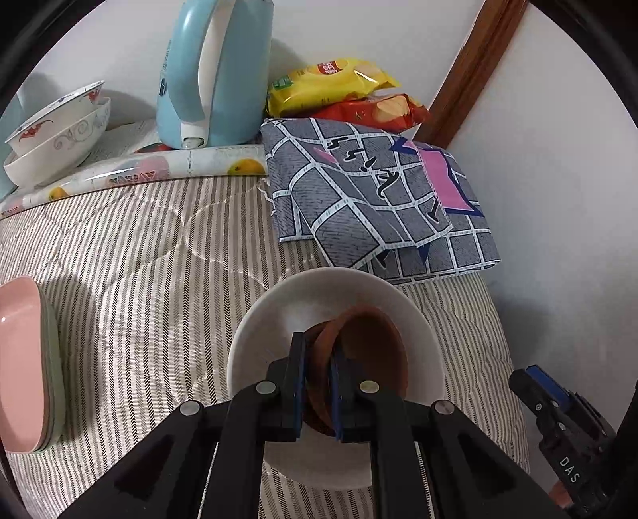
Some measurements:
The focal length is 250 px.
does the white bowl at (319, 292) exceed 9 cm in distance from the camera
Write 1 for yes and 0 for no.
1
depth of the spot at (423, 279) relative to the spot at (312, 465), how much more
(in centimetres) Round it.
The spot at (423, 279) is farther by 15 cm.
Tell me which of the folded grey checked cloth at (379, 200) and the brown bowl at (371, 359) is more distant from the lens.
I'd go with the folded grey checked cloth.
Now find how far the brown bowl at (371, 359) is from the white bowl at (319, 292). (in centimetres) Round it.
Straight line: 5 cm.
